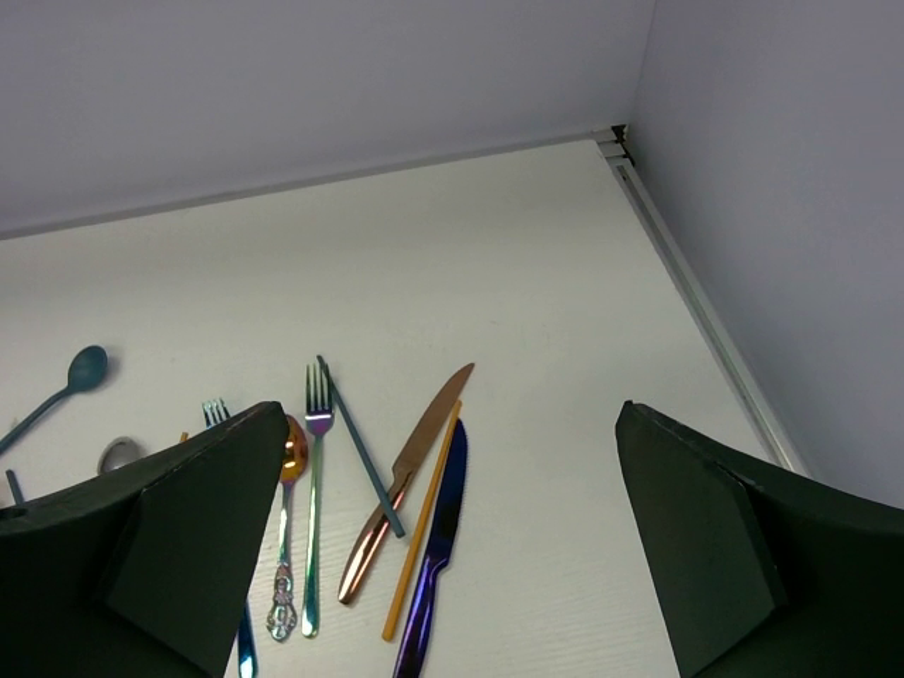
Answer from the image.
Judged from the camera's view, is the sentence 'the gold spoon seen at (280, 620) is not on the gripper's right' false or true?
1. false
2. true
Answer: 2
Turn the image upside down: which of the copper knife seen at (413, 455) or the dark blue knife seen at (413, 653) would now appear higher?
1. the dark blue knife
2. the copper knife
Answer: 1
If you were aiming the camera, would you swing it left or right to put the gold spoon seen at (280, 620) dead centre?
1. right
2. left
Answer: 2
